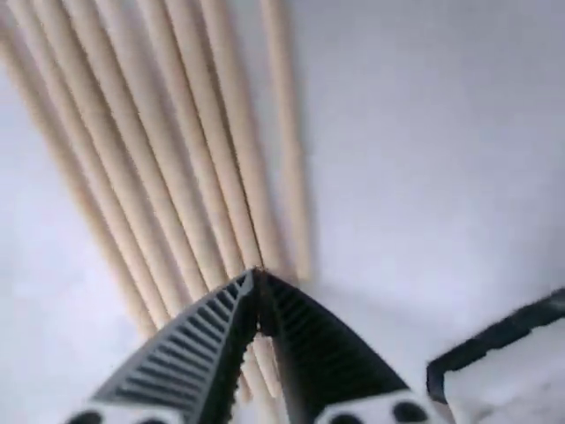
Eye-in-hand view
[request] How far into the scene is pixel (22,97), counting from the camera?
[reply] 11.7 cm.
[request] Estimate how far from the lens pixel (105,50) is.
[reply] 10.9 cm.
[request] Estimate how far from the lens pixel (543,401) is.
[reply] 11.5 cm.
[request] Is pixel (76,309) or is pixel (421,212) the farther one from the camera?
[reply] Pixel (76,309).
